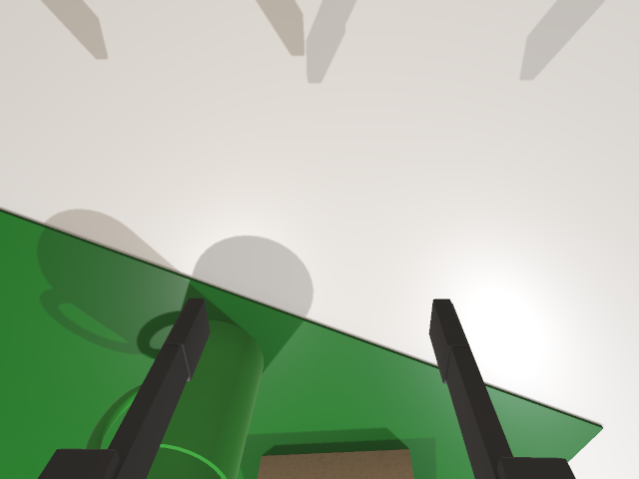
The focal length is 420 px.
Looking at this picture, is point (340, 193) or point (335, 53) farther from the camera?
point (340, 193)

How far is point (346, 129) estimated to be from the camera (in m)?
0.269

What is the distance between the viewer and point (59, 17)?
9.80 inches

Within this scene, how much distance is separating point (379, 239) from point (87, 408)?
1.025 feet

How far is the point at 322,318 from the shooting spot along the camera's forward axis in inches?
13.21

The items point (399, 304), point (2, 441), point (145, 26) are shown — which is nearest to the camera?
point (145, 26)

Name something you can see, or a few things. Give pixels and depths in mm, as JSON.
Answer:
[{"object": "mug", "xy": [205, 410], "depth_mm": 264}]

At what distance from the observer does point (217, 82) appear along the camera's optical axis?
0.261m

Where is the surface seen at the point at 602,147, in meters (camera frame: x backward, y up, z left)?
(-0.266, 0.058, -0.177)

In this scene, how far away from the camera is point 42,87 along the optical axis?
0.267m

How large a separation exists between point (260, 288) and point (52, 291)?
16.4 centimetres

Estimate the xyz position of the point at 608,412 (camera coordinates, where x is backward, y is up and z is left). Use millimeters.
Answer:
(-364, -148, -248)

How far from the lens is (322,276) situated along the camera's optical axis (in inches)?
12.53

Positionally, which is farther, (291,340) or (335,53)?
(291,340)

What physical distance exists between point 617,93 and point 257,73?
0.706 feet

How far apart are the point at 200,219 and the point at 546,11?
0.813 ft

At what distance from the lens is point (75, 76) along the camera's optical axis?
26.3cm

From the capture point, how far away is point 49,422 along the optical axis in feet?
1.317
